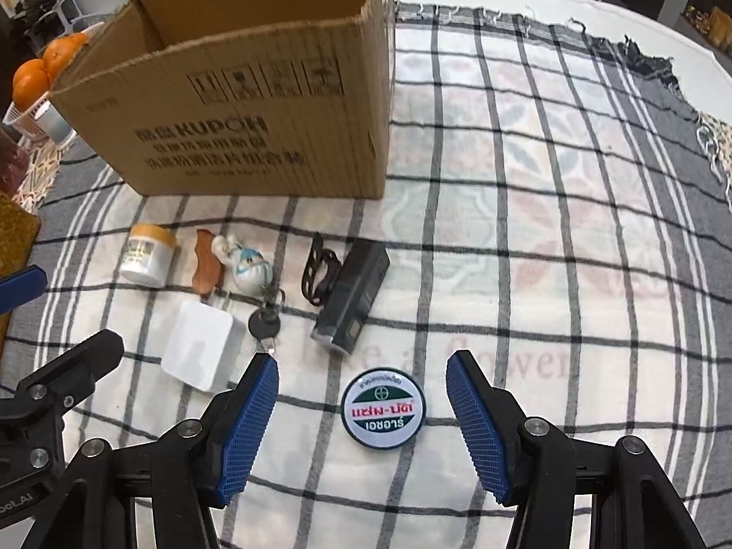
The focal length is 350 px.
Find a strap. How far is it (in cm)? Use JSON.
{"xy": [309, 278], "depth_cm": 23.1}
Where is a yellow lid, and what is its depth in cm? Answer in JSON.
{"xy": [153, 234], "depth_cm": 22.6}
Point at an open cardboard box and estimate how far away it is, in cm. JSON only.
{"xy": [253, 115], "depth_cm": 17.7}
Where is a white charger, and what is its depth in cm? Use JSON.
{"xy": [199, 346], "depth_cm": 20.4}
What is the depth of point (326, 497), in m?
0.182
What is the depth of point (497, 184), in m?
0.253
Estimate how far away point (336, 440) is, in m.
0.196
